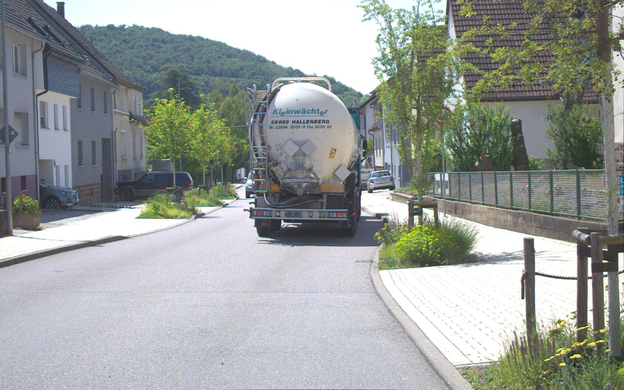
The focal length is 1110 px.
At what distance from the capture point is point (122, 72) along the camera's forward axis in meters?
65.7

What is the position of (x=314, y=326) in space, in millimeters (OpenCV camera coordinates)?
(52, 1425, 11803)

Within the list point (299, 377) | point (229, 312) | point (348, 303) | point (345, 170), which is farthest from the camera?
point (345, 170)

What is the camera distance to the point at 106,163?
194 feet

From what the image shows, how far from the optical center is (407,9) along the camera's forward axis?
20.0m

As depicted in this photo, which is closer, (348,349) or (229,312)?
(348,349)

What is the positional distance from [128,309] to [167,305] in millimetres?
624

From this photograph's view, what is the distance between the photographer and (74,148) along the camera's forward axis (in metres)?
51.6

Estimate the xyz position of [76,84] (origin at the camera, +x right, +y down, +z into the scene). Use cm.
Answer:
(-1046, -475, 4990)

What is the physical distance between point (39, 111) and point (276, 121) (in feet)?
70.4

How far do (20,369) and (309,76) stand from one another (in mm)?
17882

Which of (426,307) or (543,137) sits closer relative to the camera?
(426,307)

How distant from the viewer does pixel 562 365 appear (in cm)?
760

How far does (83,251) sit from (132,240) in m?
4.26

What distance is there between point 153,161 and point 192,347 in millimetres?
70571

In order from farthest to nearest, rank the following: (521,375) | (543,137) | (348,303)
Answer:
(543,137) → (348,303) → (521,375)

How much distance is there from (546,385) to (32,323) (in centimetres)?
650

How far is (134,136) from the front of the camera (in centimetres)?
7093

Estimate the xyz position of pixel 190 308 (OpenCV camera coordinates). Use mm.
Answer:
(-1443, 1413, 13454)

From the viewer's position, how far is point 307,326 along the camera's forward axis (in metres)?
11.8

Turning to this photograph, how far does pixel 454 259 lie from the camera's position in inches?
729

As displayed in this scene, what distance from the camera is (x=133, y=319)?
12.4 m

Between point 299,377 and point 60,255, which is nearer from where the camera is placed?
point 299,377
